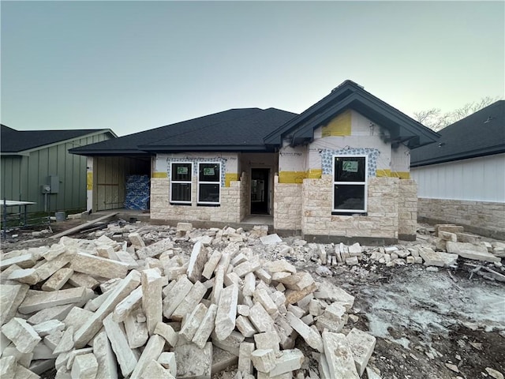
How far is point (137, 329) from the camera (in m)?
2.221
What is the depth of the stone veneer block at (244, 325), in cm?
238.7
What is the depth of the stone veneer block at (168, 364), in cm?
197.3
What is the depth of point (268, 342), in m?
2.266
